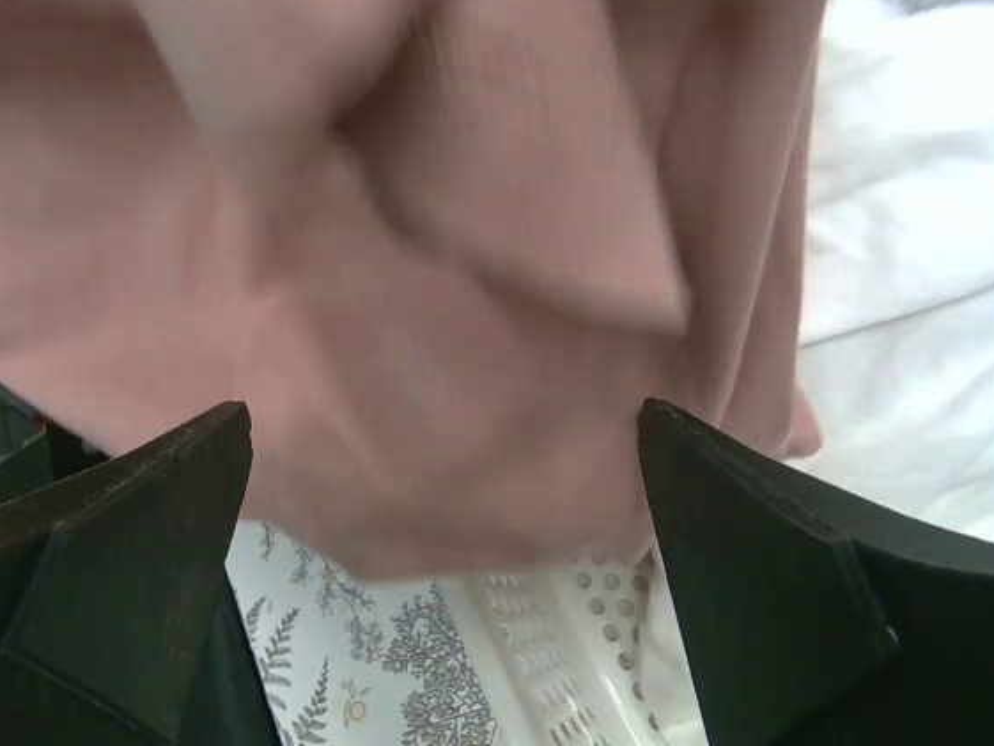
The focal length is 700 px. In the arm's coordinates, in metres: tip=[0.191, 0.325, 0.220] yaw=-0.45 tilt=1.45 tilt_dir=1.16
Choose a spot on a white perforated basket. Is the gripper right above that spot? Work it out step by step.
White perforated basket: at (550, 638)
Going straight down, the gripper lands at: (566, 596)
Gap right in the image ≈ -0.008 m
Gap up in the image ≈ -0.018 m
Image right, in the arm's axes = (cos(yaw), sin(yaw)) = (cos(-0.45), sin(-0.45)) = (0.900, -0.435)
Image up, in the arm's axes = (-sin(yaw), cos(yaw)) = (0.435, 0.900)
Move = gap right × image right + gap up × image up = -0.008 × (0.900, -0.435) + (-0.018) × (0.435, 0.900) = (-0.015, -0.013) m
New position = tip + move = (0.191, 0.325) + (-0.015, -0.013) = (0.176, 0.312) m
Distance to move = √((-0.015)² + (-0.013)²) = 0.01985 m
Lined up (within 0.02 m)? 0.01985 < 0.02, so yes
